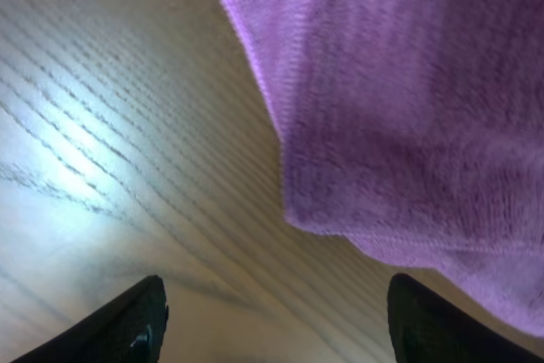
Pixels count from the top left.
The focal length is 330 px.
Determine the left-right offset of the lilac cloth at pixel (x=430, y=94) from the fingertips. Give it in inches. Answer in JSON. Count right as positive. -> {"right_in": 2.9}
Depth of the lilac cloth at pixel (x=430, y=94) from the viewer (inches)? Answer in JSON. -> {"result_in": 6.0}
